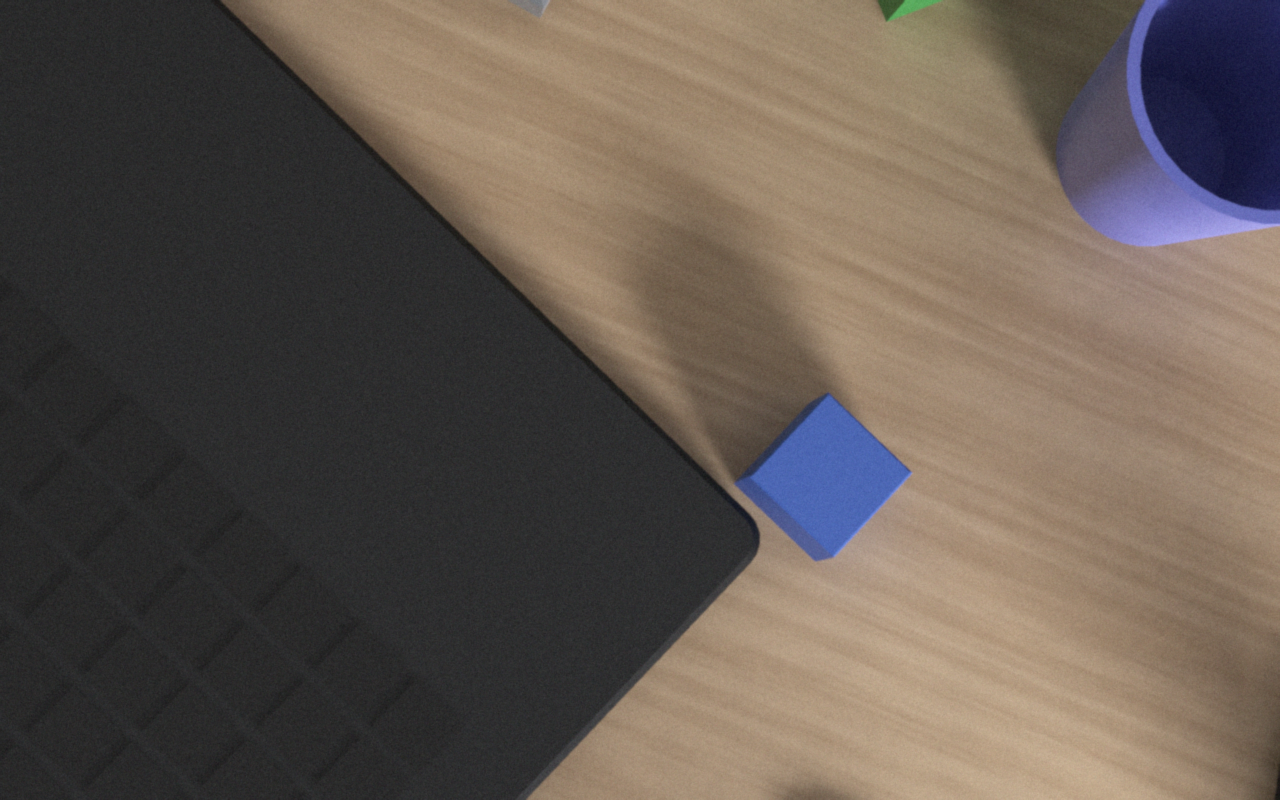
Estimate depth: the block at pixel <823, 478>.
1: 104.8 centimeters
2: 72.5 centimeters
2: 72.5 centimeters
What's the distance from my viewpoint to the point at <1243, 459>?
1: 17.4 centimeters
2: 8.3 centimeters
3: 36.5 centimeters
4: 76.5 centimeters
4: 76.5 centimeters
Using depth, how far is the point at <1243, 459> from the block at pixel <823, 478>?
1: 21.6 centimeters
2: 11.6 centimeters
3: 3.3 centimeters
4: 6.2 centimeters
2: 11.6 centimeters
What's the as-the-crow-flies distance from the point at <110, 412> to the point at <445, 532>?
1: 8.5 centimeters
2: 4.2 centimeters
1: 8.5 centimeters
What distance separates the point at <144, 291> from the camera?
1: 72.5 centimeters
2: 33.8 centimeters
1: 72.5 centimeters
